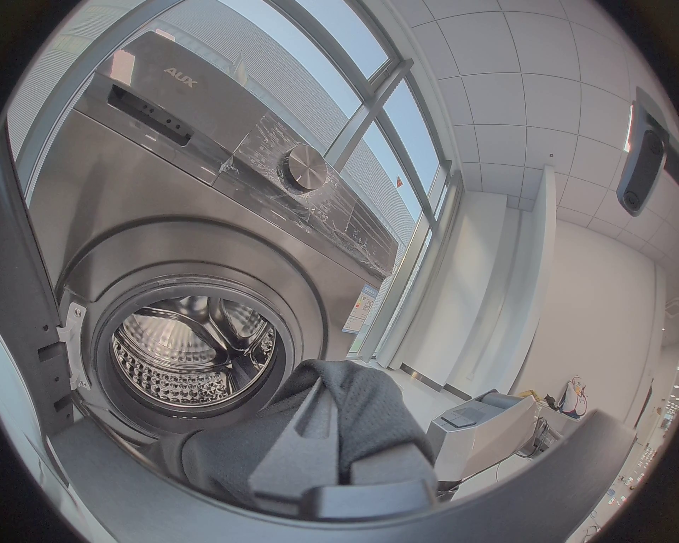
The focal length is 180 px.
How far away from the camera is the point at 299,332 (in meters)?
0.314

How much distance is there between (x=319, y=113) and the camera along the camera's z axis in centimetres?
96.8

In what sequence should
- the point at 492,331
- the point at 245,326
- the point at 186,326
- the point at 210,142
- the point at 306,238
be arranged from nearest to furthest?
the point at 210,142 → the point at 306,238 → the point at 186,326 → the point at 245,326 → the point at 492,331

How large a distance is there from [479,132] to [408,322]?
2.340m

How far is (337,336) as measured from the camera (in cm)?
37.4

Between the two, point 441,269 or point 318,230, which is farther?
point 441,269

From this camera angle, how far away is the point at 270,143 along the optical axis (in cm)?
18.3

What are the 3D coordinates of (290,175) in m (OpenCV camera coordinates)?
(-0.060, -0.116, 0.203)

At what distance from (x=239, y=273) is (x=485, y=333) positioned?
8.987 ft

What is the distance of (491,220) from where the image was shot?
2.054 meters

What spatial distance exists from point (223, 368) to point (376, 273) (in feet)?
1.857

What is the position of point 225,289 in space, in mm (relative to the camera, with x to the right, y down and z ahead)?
(-142, 23, 205)

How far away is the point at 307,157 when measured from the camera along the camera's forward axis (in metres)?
0.209

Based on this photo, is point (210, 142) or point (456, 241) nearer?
point (210, 142)

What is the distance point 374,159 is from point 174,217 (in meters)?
1.522

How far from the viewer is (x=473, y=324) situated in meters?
1.900

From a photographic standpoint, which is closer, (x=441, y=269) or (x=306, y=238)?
(x=306, y=238)

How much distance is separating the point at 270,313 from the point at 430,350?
2383 mm

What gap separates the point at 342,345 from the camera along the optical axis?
39.6cm

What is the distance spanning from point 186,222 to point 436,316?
8.240 feet

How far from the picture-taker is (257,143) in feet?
0.566

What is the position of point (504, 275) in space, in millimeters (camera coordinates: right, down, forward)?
(2172, 59, 1917)

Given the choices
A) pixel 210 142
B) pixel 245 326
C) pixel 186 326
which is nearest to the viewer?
pixel 210 142
